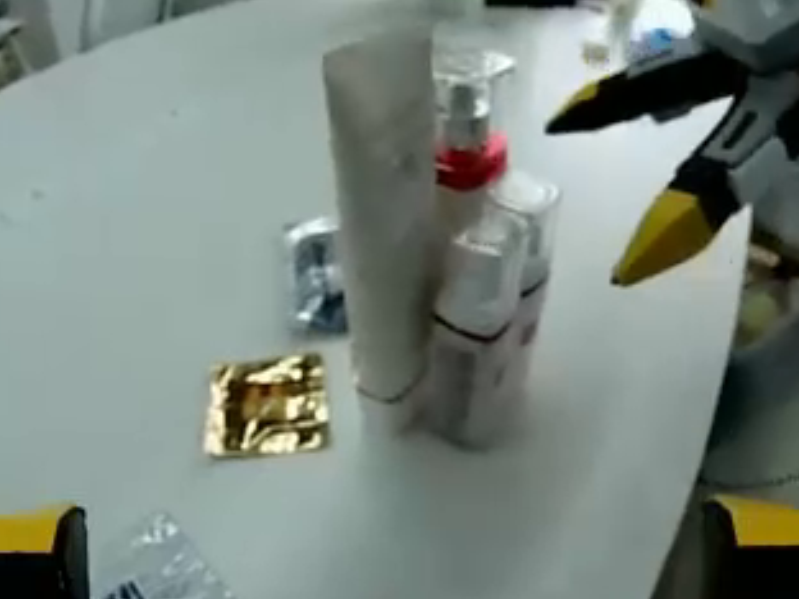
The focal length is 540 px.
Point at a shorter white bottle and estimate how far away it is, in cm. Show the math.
Pixel: (480, 300)
Endpoints: (434, 318), (510, 329)
Apparent size = √((510 - 434)² + (329 - 318)²) = 77 px
Physical size ≈ 2.9 cm
Distance = focal length · physical size / apparent size = 540 · 2.9 / 77 = 20.3 cm
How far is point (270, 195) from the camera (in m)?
0.439
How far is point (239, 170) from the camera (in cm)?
47.7
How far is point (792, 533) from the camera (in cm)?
7.4
